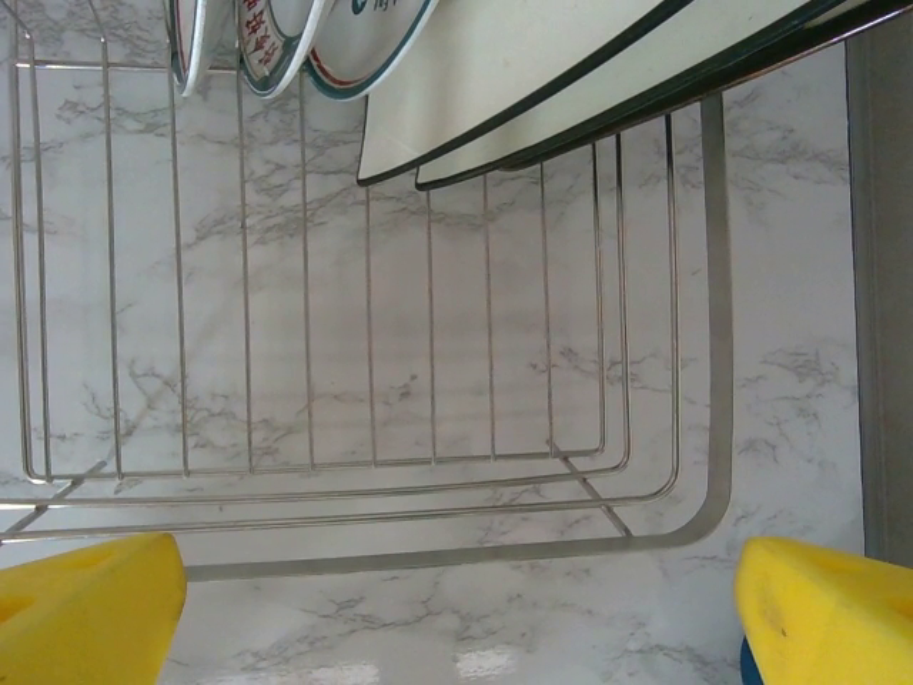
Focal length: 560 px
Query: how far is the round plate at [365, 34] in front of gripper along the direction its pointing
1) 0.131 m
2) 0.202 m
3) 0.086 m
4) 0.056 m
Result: 2
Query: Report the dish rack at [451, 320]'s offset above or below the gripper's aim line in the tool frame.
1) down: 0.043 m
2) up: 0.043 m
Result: 1
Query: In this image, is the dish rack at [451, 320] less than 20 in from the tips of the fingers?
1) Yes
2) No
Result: 1
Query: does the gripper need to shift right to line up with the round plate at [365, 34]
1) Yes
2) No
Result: 2
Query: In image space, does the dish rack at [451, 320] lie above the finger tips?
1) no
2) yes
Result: 2
